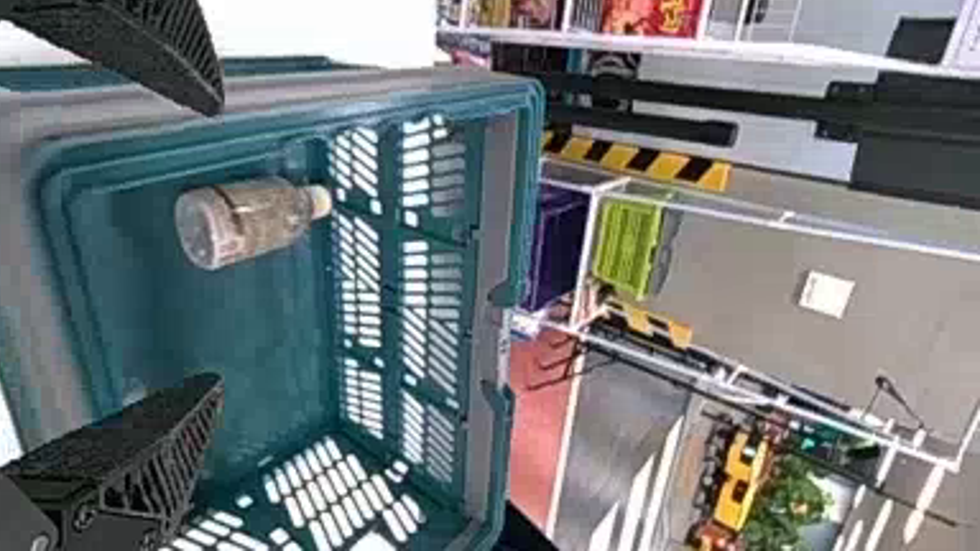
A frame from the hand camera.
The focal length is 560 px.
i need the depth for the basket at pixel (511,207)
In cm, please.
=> I'd say 41.1 cm.
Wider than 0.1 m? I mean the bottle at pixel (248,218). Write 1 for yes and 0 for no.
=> 0
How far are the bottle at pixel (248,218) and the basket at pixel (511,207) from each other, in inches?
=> Looks like 8.3 in.
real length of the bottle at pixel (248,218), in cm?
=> Around 13.7 cm, longest side.
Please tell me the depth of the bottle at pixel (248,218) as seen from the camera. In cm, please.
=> Roughly 44.5 cm from the viewpoint.
